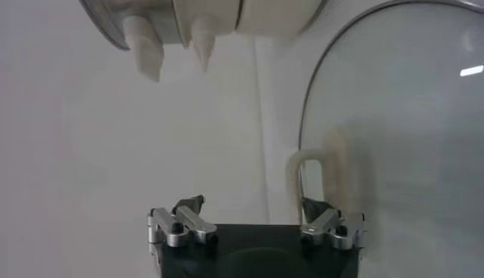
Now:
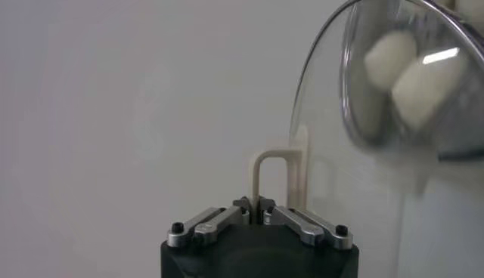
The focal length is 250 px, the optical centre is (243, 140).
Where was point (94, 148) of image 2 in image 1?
out of view
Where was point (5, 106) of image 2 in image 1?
out of view
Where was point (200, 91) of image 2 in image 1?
[27, 52]
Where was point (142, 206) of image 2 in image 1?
out of view
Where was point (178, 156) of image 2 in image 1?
[20, 128]
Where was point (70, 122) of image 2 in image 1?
out of view
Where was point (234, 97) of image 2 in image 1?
[69, 53]
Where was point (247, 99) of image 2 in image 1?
[84, 53]
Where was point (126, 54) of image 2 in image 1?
out of view
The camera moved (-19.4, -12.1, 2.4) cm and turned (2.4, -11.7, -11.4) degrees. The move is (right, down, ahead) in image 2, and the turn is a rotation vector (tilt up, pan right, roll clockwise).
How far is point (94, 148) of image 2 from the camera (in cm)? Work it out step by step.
Match in image 1: out of view, so can't triangulate
Estimated depth ≈ 59.6 cm
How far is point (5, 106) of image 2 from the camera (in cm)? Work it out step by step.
Match in image 1: out of view, so can't triangulate
Estimated depth ≈ 61.2 cm
